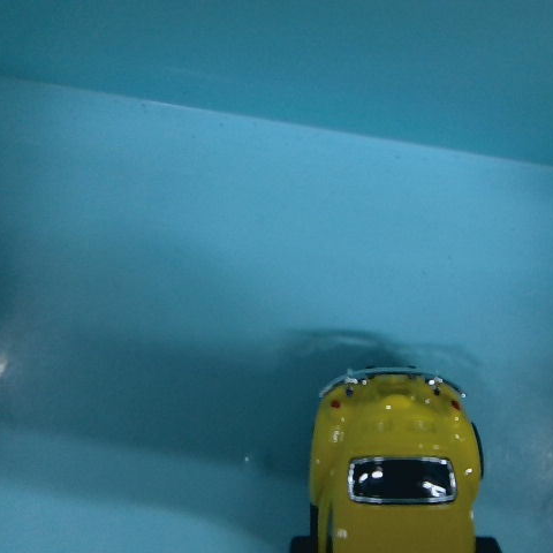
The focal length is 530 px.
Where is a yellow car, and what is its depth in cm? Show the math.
Pixel: (396, 449)
Edge pixels: (311, 460), (482, 460)
Size in the image = 482 − 311 = 171 px
Physical size ≈ 4.1 cm
Distance = focal length × physical size / size in the image = 530 × 4.1 / 171 = 12.7 cm
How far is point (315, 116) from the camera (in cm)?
16.1
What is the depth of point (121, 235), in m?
0.167
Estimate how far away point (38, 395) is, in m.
0.166
